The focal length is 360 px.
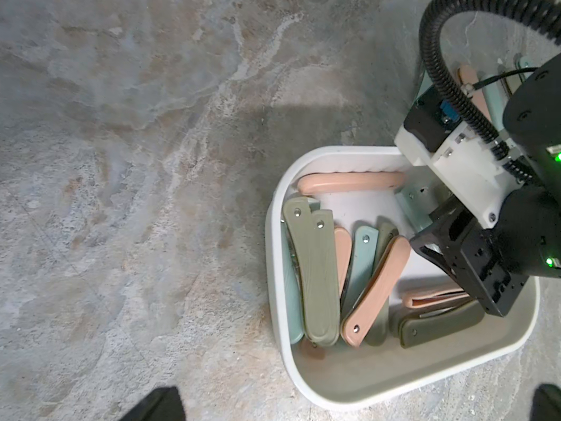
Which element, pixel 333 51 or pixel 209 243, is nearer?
pixel 209 243

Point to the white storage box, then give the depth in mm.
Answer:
(401, 388), 240 mm

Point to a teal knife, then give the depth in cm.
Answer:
(494, 96), 37.3 cm

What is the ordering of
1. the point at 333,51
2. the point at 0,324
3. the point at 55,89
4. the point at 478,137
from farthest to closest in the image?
the point at 333,51
the point at 55,89
the point at 0,324
the point at 478,137

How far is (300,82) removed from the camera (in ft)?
1.027

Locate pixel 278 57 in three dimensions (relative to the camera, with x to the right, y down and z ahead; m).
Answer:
(0.001, -0.123, 0.309)

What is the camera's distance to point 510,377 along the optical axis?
0.344m

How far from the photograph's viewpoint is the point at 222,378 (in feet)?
0.884

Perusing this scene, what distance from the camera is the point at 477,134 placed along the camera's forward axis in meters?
0.207

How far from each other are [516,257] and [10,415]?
1.046 ft

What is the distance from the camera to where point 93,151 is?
0.264 metres

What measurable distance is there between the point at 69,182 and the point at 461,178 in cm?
25.6

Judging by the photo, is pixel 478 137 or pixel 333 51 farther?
pixel 333 51

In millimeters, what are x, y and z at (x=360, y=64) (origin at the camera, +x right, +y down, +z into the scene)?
(79, -133, 333)

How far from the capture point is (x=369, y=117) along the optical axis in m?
0.329

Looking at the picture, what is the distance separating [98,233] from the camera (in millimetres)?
259

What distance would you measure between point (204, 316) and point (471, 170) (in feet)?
0.689

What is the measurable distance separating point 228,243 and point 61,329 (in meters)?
0.107

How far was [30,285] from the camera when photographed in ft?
0.811
